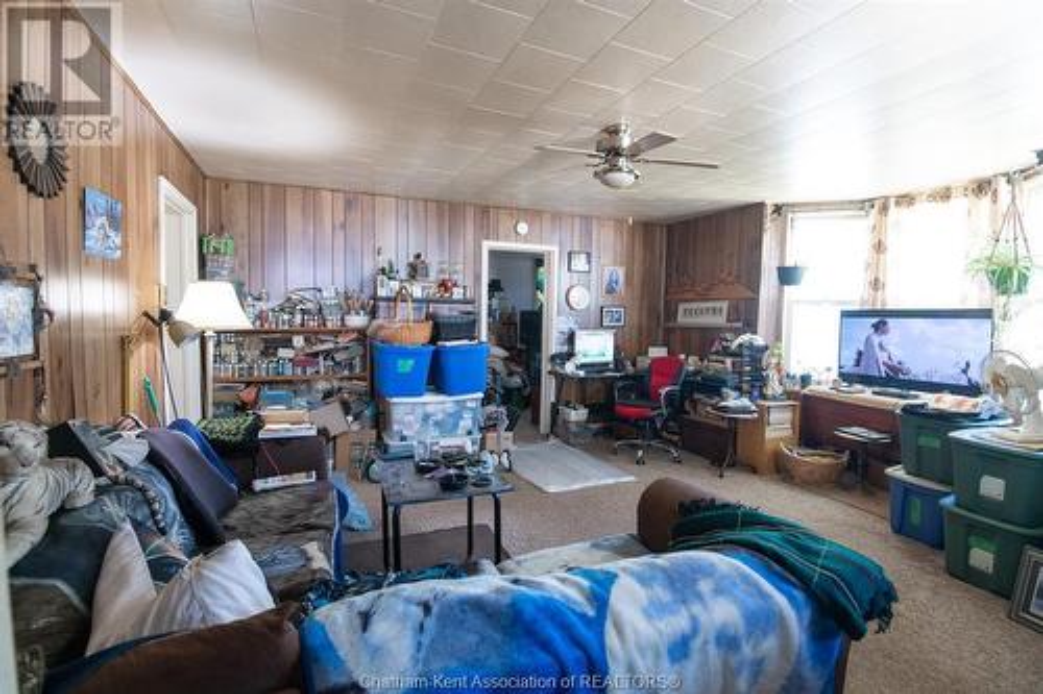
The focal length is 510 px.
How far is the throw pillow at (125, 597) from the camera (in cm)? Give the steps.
Edges: (128, 524), (107, 648)
True size ≈ 26.1 cm
Apparent size = √((128 - 107)² + (648 - 524)²) = 126 px
Distance from the camera = focal length × true size / apparent size = 510 × 26.1 / 126 = 105.6 cm
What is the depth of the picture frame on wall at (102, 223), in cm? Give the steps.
Edges: (99, 189), (100, 259)
True size ≈ 26.6 cm
Apparent size = √((100 - 99)² + (259 - 189)²) = 70 px
Distance from the camera = focal length × true size / apparent size = 510 × 26.6 / 70 = 193.8 cm
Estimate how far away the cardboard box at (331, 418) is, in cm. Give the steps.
Edges: (323, 403), (336, 437)
True size ≈ 27.6 cm
Apparent size = √((336 - 323)² + (437 - 403)²) = 36 px
Distance from the camera = focal length × true size / apparent size = 510 × 27.6 / 36 = 391.0 cm
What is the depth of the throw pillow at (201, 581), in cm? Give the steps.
Edges: (143, 629), (267, 581)
True size ≈ 26.1 cm
Apparent size = √((267 - 143)² + (629 - 581)²) = 133 px
Distance from the camera = focal length × true size / apparent size = 510 × 26.1 / 133 = 100.1 cm
